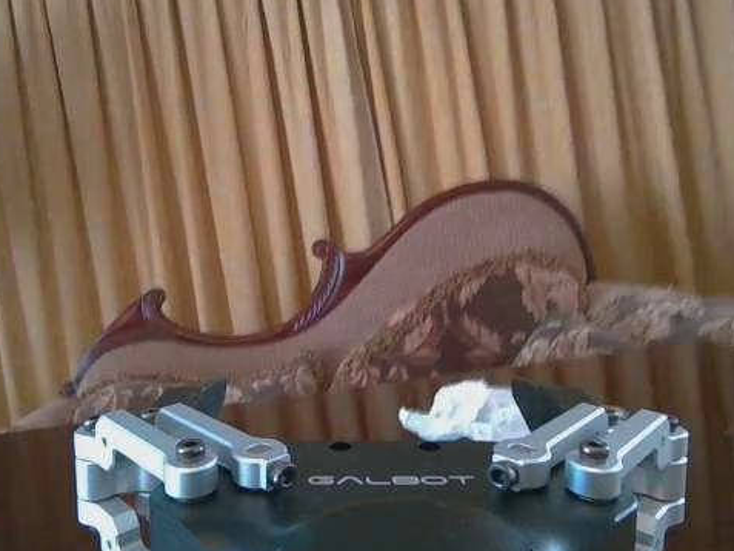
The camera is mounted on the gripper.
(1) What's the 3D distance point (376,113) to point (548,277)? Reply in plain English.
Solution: Just about 1.10 m.
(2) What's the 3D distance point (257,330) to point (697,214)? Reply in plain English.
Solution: Just about 1.81 m.
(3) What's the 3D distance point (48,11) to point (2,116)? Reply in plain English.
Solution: Just about 0.47 m.
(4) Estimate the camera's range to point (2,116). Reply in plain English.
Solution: It's about 2.37 m away.
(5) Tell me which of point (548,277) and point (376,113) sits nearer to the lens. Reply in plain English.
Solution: Point (548,277).
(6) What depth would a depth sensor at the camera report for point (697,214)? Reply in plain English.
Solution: 2.42 m or so.
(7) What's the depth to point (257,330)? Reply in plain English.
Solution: Around 2.41 m.
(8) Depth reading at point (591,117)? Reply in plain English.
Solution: Depth: 2.39 m.
